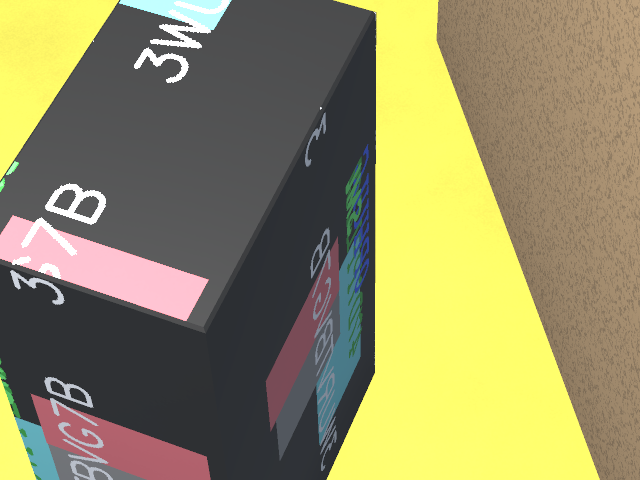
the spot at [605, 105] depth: 40.7 cm
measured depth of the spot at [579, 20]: 41.4 cm
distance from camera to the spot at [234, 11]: 37.9 cm
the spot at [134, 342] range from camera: 34.3 cm
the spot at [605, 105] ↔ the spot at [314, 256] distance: 8.3 cm
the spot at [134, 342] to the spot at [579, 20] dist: 14.8 cm
